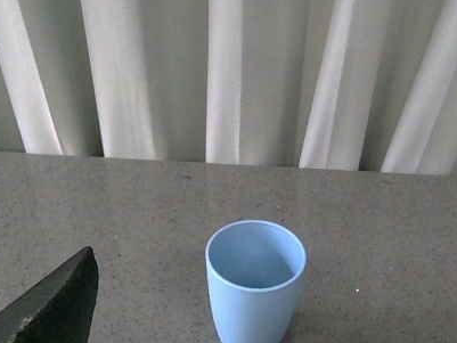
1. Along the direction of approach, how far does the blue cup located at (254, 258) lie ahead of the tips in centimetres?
23.2 centimetres
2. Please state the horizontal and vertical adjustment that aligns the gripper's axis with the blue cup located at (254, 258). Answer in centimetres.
right 0.5 centimetres, down 20.0 centimetres
